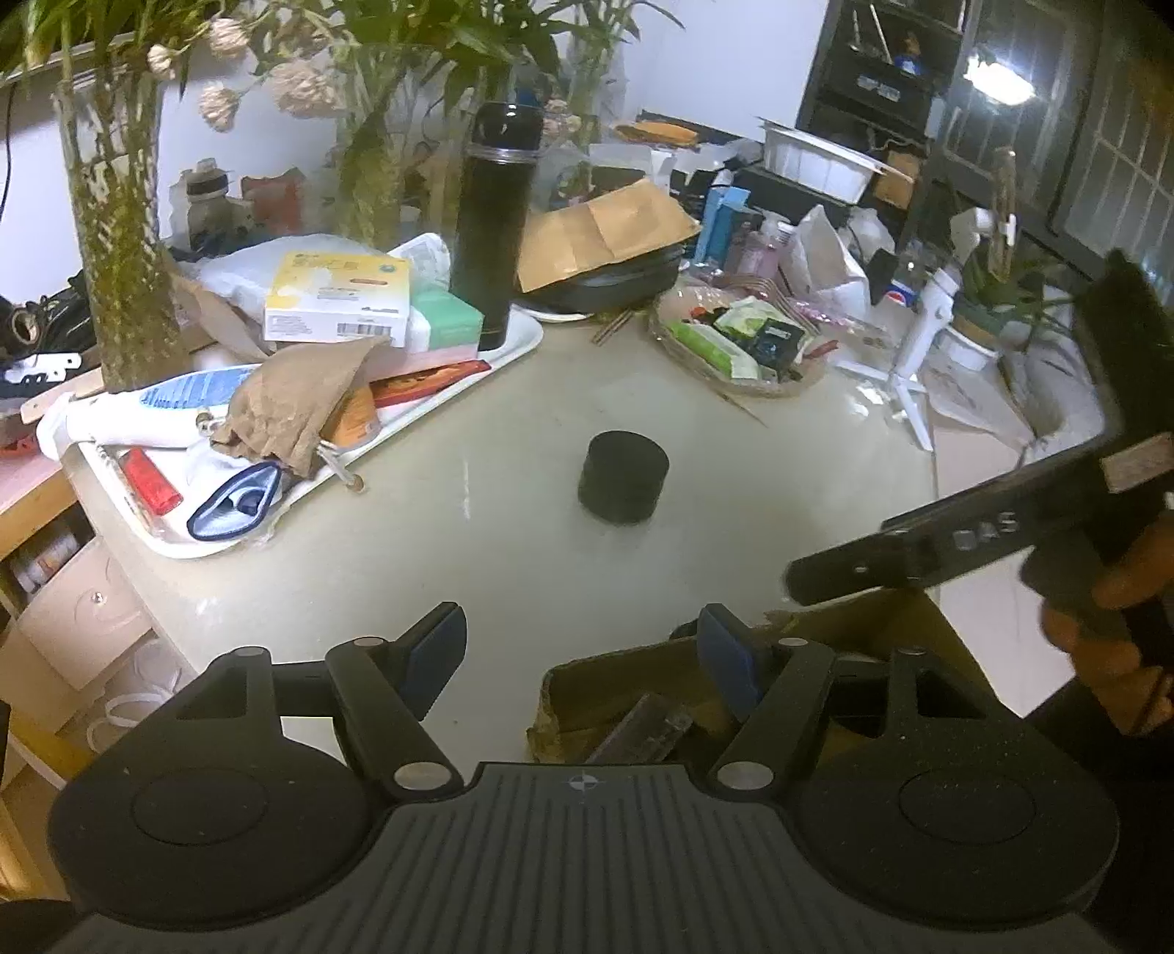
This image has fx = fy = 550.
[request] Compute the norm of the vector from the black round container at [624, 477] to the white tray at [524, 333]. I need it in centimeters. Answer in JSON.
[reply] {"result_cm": 25.1}
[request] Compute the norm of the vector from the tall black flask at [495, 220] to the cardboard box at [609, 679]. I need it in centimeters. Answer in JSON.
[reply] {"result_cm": 39.0}
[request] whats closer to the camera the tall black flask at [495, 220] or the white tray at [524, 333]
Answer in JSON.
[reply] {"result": "tall black flask"}
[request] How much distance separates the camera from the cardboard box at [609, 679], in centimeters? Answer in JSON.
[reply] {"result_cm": 22.2}
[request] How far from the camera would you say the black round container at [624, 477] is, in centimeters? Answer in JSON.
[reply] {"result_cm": 35.5}
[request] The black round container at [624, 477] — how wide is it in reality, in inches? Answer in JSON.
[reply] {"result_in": 2.2}
